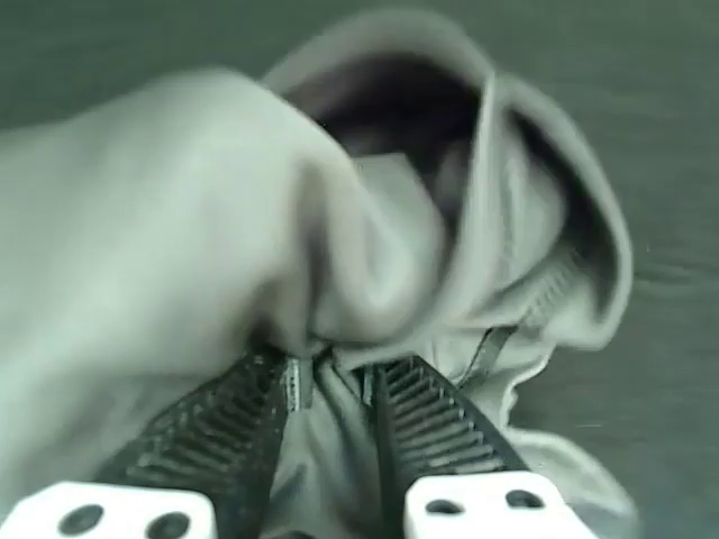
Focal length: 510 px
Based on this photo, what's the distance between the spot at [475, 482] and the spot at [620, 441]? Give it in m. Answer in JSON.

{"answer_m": 0.090}

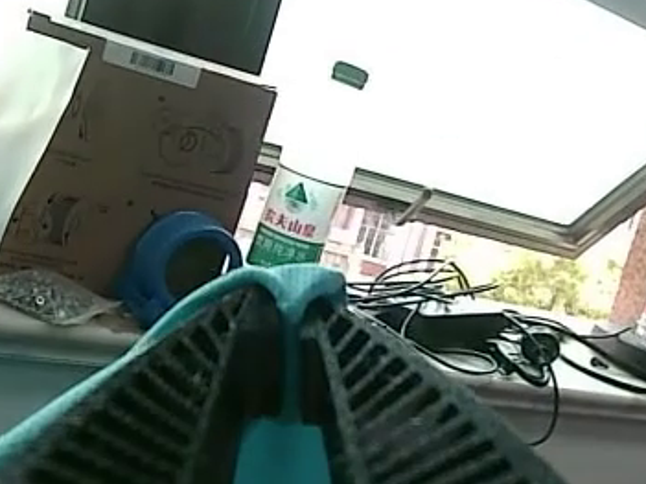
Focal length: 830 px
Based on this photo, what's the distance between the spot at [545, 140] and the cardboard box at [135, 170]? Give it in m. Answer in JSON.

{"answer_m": 0.698}

